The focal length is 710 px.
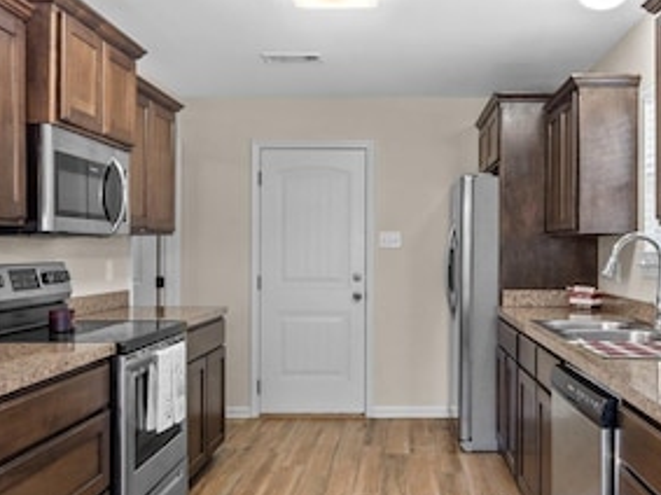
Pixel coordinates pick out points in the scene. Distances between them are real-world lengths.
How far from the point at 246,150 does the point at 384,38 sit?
6.04 ft

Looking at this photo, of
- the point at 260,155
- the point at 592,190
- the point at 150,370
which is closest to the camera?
the point at 150,370

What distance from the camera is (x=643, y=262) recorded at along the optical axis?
3.40 m

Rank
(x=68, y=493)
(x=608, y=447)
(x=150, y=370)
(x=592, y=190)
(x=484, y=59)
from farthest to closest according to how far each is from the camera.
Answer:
1. (x=484, y=59)
2. (x=592, y=190)
3. (x=150, y=370)
4. (x=68, y=493)
5. (x=608, y=447)

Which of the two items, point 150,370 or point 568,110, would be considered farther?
point 568,110

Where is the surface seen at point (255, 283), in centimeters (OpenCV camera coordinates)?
(-54, 27, 538)

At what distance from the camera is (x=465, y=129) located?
5.23 meters

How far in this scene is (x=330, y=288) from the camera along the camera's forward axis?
5.33 m

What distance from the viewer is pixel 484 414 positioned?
4311 mm

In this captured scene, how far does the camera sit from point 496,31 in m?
3.68

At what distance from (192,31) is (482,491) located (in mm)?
2862

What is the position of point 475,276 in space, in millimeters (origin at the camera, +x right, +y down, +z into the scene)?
(902, 182, 4320)

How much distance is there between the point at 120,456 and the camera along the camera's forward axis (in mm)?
2703

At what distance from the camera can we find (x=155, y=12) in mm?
3632

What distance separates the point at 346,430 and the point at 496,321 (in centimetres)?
138

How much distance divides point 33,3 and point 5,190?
735mm

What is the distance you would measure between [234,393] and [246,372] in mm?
187

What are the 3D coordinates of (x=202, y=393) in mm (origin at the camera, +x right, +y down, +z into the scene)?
(-668, 778, 3850)

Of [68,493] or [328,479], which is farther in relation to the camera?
[328,479]

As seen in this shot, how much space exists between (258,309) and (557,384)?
3.21 metres

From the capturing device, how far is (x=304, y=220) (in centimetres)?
537

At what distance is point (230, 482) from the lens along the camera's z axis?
3.87 m

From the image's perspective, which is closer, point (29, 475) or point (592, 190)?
point (29, 475)
